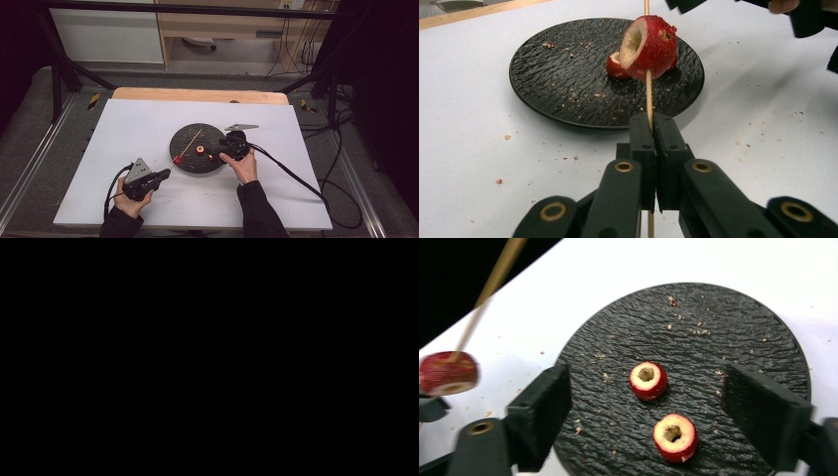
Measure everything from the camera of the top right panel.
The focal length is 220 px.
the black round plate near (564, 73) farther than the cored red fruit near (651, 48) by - 15.3cm
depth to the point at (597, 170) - 17.7cm
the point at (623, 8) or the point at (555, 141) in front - the point at (555, 141)
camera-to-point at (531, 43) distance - 25.9cm
